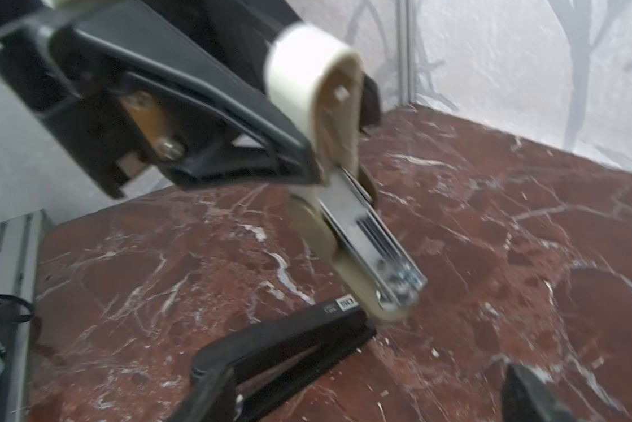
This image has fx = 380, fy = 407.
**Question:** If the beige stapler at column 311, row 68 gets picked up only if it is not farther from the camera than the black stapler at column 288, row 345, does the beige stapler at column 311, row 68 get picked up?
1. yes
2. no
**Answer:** 1. yes

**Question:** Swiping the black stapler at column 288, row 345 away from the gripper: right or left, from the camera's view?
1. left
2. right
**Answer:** 1. left

